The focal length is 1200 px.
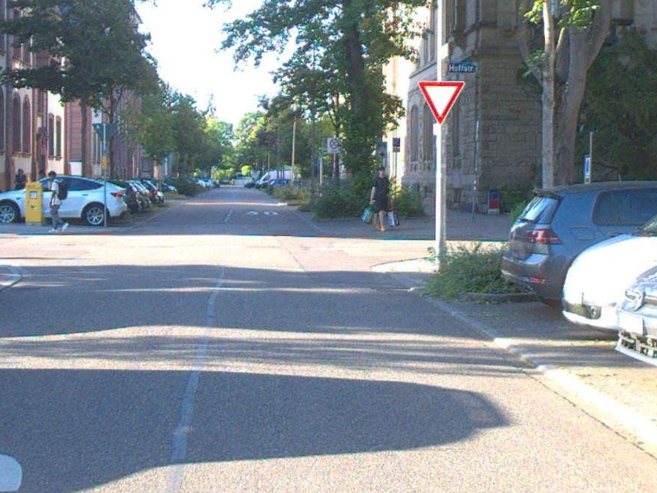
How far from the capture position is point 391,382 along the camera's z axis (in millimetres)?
9189

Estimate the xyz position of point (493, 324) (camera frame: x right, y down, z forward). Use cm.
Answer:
(177, 79, 1295)

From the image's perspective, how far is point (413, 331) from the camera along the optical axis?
1246cm

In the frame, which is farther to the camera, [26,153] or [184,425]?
[26,153]

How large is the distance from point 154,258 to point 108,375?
46.2 ft

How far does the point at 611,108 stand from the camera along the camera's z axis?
3733 centimetres

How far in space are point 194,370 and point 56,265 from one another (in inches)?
511

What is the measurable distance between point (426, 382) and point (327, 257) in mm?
14919

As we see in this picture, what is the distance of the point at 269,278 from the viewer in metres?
19.1

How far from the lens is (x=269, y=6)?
4367 centimetres

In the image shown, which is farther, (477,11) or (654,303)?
(477,11)

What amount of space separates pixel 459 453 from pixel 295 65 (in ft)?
139

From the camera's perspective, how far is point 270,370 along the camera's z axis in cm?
964

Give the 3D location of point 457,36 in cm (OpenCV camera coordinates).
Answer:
(529, -822, 4877)

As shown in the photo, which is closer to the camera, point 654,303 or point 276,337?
point 654,303

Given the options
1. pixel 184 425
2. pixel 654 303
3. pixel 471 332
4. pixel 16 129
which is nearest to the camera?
pixel 184 425

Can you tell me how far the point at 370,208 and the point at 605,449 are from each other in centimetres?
3022

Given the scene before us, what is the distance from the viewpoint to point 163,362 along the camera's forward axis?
10.0 metres

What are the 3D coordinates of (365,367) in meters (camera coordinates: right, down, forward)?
(0.31, 0.95, 9.94)

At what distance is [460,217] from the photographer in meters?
42.9

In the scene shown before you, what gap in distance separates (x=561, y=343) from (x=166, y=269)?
1053 cm

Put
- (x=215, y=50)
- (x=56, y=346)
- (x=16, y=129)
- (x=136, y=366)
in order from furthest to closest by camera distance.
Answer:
1. (x=16, y=129)
2. (x=215, y=50)
3. (x=56, y=346)
4. (x=136, y=366)

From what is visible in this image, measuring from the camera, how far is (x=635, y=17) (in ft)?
153
